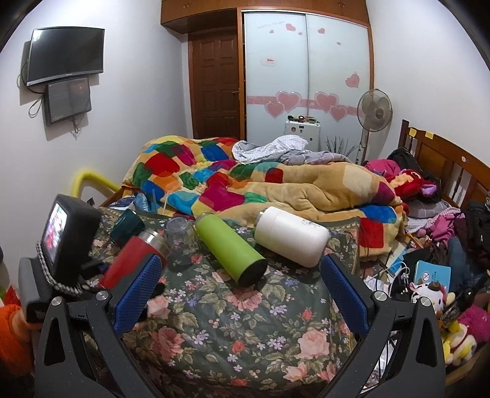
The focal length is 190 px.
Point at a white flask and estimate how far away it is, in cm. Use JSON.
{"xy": [291, 235], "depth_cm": 32.6}
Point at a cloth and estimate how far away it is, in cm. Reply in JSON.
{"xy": [232, 330], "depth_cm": 25.3}
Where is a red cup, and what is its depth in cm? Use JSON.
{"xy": [135, 254], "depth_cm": 19.8}
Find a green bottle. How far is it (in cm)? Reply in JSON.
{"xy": [232, 247], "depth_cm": 32.7}
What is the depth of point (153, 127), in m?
1.978
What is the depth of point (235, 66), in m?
2.219
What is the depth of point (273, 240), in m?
0.346
